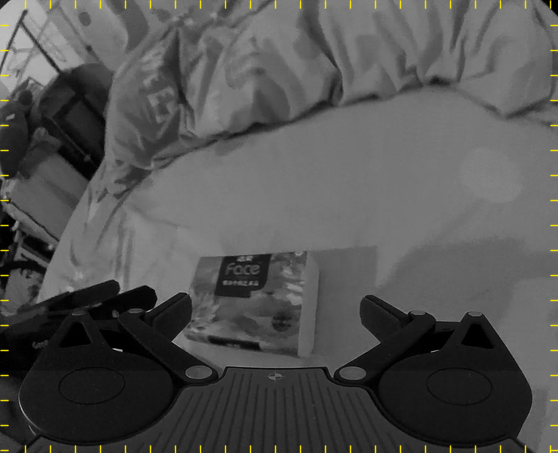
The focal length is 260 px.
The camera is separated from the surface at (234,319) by 9 in.
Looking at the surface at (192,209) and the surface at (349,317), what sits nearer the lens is the surface at (349,317).
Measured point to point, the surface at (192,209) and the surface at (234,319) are 10 in apart.
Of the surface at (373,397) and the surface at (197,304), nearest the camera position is the surface at (373,397).
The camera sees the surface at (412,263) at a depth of 10 in.
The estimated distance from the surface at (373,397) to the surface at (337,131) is 16 in.
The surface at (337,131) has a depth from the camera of 15 in.
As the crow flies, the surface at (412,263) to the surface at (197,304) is 9 in.
